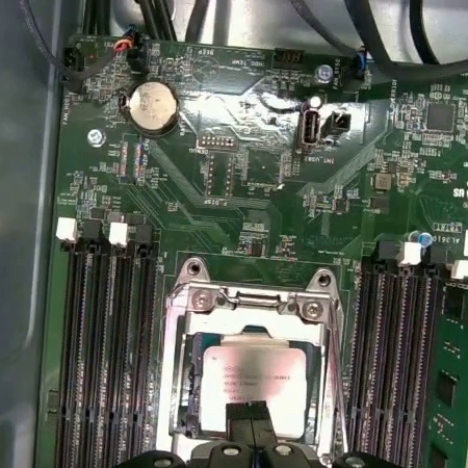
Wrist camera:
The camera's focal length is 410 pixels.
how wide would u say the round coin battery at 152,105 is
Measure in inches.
Roughly 0.8 in
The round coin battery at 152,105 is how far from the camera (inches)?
Roughly 6.7 in
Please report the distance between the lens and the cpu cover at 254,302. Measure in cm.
Roughly 17.2 cm
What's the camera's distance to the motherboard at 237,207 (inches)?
Roughly 7.0 in
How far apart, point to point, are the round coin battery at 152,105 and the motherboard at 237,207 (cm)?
Roughly 5.5 cm
